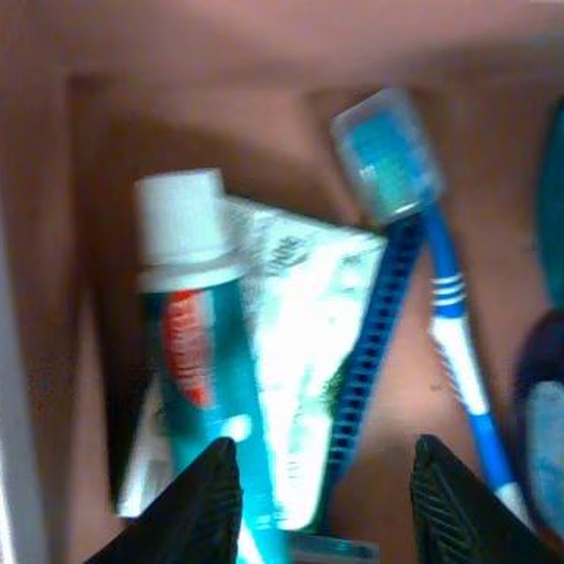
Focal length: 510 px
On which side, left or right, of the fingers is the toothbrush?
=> right
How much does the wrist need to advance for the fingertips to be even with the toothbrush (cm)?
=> 8.3 cm
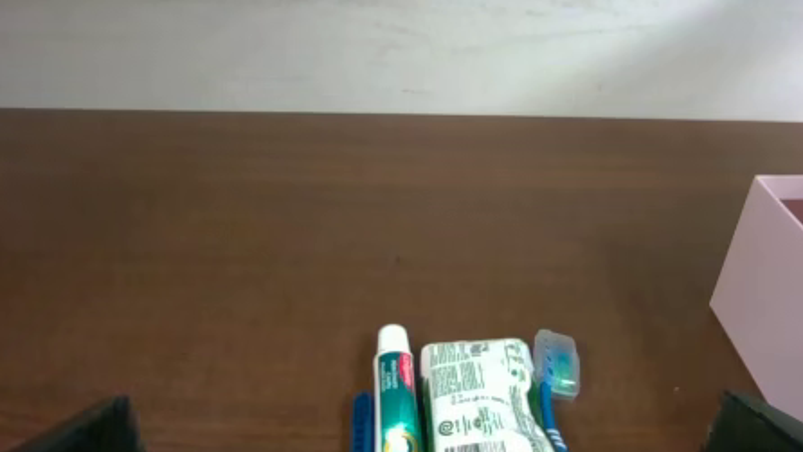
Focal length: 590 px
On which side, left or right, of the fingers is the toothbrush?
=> right
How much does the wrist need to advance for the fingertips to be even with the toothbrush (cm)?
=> 18.6 cm
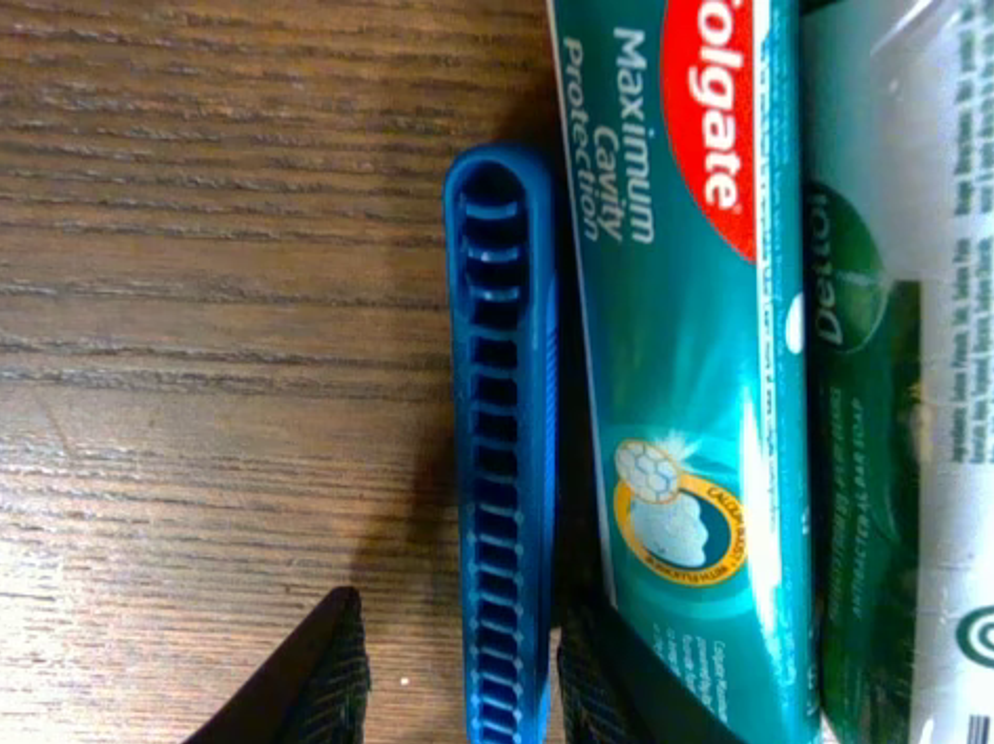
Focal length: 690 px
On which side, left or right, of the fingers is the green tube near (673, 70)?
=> right
